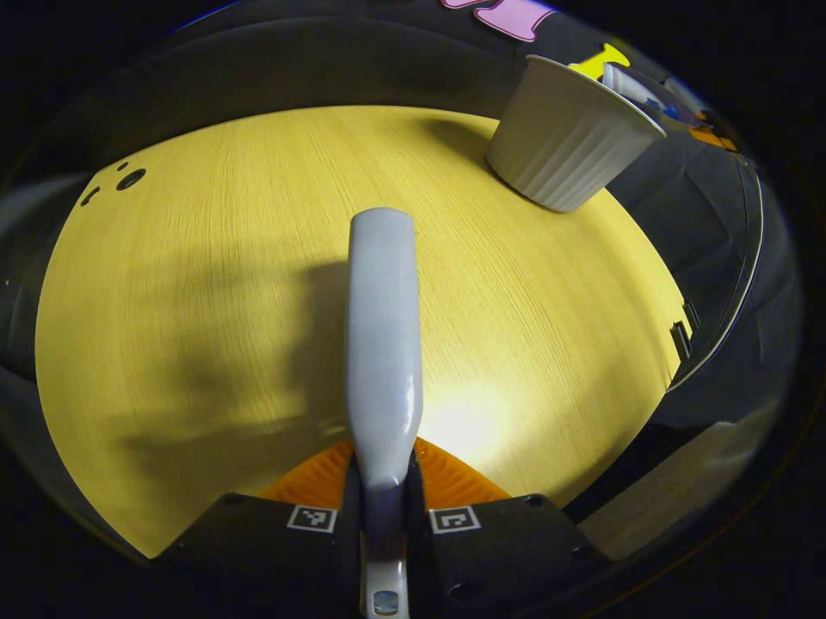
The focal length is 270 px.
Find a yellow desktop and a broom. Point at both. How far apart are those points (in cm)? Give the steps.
Yellow desktop: at (197, 327), depth ~ 19.9 cm
Broom: at (382, 334), depth ~ 12.3 cm
Gap in the image plane ~ 16.2 cm
Depth gap = 19.9 - 12.3 = 7.6 cm
Distance = sqrt(gap in the image plane**2 + depth gap**2) = sqrt(16.2**2 + 7.6**2) = 17.9 cm
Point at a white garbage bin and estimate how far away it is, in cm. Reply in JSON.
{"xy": [566, 137], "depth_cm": 22.0}
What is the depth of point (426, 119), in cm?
39.1
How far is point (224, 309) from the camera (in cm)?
21.0
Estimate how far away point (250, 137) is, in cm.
29.2
